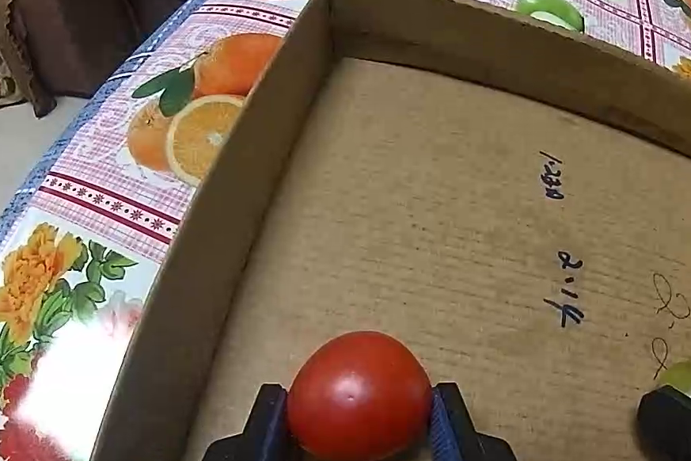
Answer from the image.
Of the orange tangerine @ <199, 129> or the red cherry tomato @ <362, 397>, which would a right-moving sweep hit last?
The red cherry tomato

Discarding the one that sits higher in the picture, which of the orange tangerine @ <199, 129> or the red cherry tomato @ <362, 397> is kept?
The red cherry tomato

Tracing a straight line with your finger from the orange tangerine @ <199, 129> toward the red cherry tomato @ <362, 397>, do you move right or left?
Right

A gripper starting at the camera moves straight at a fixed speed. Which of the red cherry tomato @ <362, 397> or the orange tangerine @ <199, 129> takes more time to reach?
The orange tangerine

